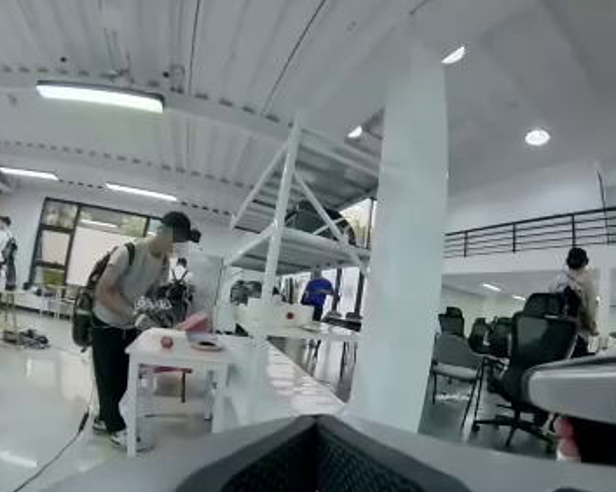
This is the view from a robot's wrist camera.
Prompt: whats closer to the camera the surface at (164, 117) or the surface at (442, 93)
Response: surface at (442, 93)

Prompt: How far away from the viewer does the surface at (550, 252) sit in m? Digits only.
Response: 4.62

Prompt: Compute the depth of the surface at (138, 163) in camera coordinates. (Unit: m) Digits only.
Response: 3.70

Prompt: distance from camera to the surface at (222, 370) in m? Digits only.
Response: 1.32

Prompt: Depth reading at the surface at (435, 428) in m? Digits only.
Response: 1.67

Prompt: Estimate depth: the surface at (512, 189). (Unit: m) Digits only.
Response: 5.59

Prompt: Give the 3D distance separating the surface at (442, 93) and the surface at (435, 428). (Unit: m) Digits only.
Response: 2.33

